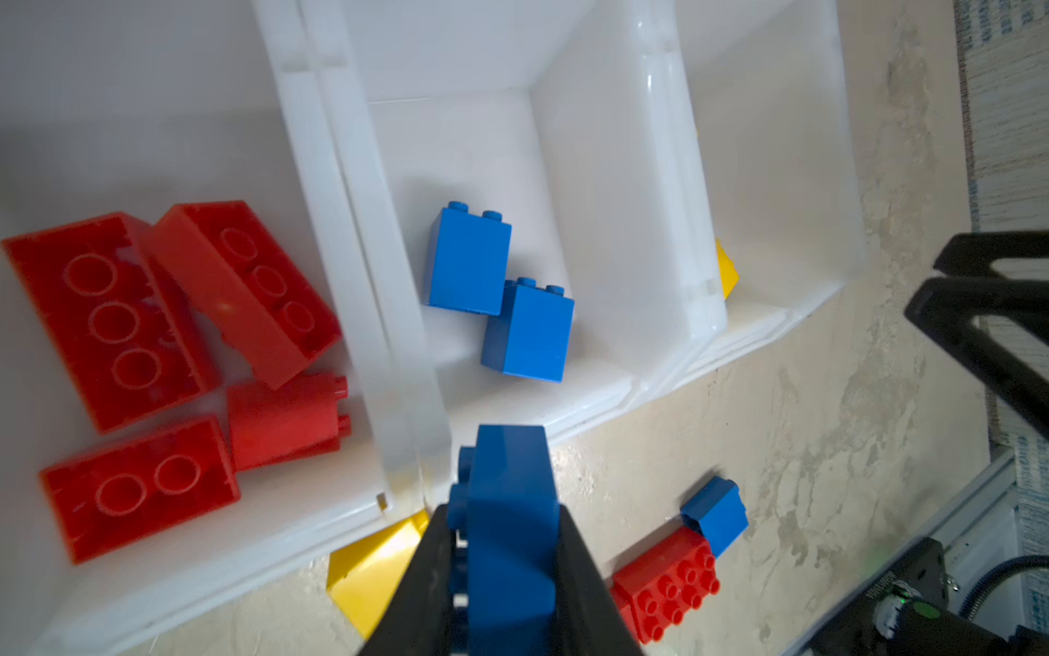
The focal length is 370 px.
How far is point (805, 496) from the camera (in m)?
0.296
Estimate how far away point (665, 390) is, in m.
0.189
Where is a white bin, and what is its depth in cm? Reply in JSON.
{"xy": [519, 107], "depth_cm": 19.8}
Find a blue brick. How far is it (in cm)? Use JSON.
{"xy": [712, 513], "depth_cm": 23.8}
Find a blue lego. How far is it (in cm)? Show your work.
Location: (467, 253)
Opposite edges: (428, 251), (507, 263)
Apparent span = √((507 - 428)² + (263 - 251)²) = 80 px
True span ≈ 3.4 cm
Distance = focal length × true span / apparent span = 370 × 3.4 / 80 = 15.7 cm
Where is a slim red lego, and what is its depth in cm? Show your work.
Location: (122, 493)
Opposite edges: (126, 443), (159, 530)
Apparent span = √((159 - 126)² + (530 - 443)²) = 93 px
True span ≈ 3.1 cm
Distance = focal length × true span / apparent span = 370 × 3.1 / 93 = 12.3 cm
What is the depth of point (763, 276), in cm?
23.5
